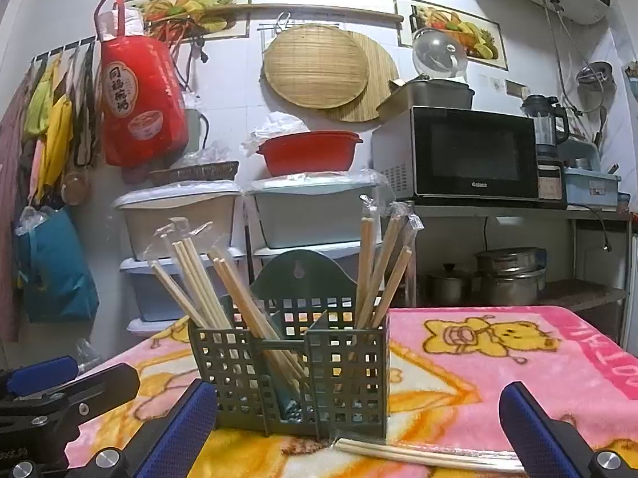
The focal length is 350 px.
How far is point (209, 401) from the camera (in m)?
0.104
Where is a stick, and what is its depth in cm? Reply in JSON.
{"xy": [162, 274], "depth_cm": 26.2}
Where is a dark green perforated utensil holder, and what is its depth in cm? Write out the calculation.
Pixel: (305, 292)
Opposite edges: (287, 252), (290, 434)
Span in the image = √((290 − 287)² + (434 − 252)²) = 182 px
True span ≈ 17.3 cm
Distance from the camera = focal length × true span / span in the image = 350 × 17.3 / 182 = 33.3 cm
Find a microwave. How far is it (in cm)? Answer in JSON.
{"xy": [432, 153], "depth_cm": 88.7}
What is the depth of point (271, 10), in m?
0.991
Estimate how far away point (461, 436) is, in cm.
27.5
